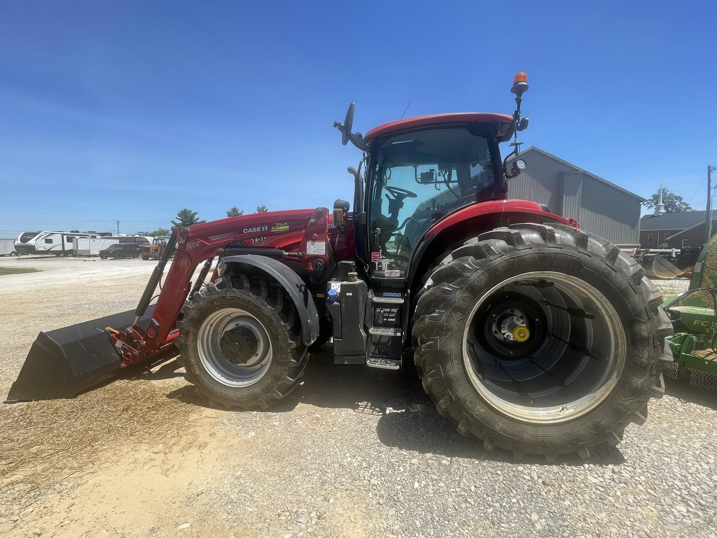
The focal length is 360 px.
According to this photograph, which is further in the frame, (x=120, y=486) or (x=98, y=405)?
(x=98, y=405)

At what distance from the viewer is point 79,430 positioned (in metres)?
2.78

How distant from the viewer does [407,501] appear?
6.64 feet

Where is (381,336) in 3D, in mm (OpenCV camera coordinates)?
(196, 573, 3070)

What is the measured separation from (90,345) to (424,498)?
10.9 feet

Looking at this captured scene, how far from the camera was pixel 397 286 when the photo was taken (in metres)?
3.35

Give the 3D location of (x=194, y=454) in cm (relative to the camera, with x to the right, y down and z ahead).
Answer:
(-114, 129, 250)

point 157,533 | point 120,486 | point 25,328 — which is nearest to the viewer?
point 157,533

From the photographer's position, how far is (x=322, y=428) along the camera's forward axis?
2.82 m

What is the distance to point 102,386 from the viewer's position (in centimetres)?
355

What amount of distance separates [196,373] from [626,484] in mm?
3235

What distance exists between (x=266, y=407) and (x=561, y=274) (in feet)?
8.39

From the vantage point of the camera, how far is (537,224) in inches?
97.5

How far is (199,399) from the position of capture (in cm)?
333

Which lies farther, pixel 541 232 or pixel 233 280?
pixel 233 280

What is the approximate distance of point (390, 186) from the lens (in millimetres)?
3449

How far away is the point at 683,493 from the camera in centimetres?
202

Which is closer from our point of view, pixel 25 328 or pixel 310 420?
pixel 310 420

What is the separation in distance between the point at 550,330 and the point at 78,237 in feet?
147

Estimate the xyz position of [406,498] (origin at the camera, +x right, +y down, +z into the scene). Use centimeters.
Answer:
(27, 131, 205)

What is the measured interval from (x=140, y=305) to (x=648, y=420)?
472cm

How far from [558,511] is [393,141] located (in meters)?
2.99

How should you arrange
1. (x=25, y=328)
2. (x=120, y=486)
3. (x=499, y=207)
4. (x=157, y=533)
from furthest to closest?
(x=25, y=328), (x=499, y=207), (x=120, y=486), (x=157, y=533)
